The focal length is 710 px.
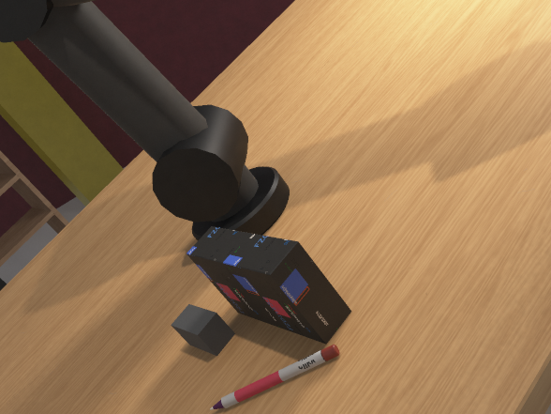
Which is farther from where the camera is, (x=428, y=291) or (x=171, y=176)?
(x=171, y=176)

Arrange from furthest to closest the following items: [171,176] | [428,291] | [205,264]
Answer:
[171,176] > [205,264] > [428,291]

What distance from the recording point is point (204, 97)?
1.539 meters

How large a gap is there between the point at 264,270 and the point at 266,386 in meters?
0.115

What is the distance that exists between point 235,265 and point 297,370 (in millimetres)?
115

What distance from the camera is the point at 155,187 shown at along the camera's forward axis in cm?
89.1

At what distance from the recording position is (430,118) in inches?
35.17

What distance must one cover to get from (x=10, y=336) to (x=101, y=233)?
233mm

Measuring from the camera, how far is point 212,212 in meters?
0.906

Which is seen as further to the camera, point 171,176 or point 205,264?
point 171,176

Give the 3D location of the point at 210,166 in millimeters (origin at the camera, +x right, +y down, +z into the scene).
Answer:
(-79, -49, 868)

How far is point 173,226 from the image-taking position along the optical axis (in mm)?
1105

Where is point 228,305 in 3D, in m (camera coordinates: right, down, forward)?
(-0.056, 0.116, 0.836)

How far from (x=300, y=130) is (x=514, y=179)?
45.5cm

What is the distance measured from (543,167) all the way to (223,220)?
413 mm

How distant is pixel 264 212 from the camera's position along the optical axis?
0.909 m

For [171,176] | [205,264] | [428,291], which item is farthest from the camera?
[171,176]

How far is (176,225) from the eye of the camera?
1102 millimetres

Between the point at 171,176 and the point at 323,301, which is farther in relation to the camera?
the point at 171,176

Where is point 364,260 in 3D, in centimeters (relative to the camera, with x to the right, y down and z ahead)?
(9.4, 5.6, 74.6)

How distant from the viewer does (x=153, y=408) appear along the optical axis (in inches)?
30.14

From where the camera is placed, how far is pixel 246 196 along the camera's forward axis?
3.044 ft

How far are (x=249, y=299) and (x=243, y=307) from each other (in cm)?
4.2
